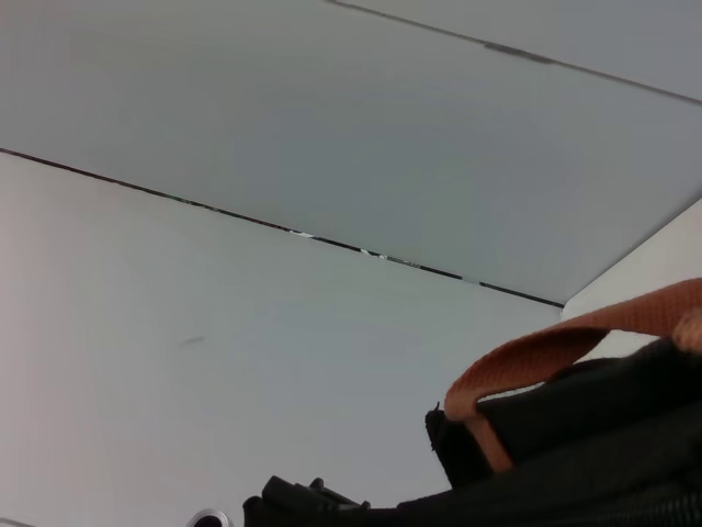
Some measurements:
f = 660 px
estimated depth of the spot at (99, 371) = 76.8 cm
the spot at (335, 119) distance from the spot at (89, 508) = 49.4 cm
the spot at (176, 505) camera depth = 73.3 cm
